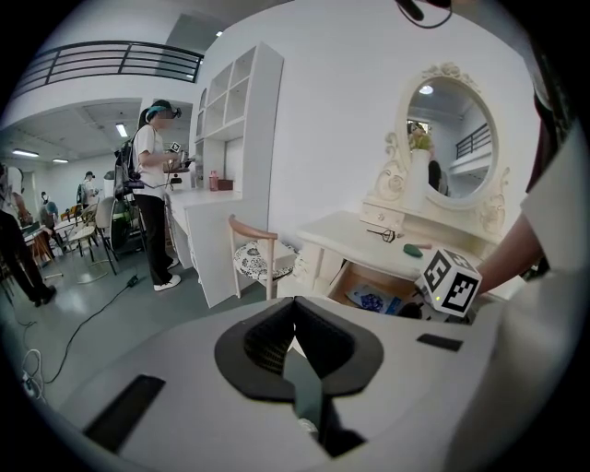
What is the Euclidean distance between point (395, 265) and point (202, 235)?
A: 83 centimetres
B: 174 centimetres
A
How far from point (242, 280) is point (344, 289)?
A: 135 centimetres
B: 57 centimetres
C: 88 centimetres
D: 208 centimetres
C
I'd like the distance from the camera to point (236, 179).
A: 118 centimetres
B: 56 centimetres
A
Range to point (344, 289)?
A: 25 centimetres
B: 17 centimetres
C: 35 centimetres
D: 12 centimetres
C
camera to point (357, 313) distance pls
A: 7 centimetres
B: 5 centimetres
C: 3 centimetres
A
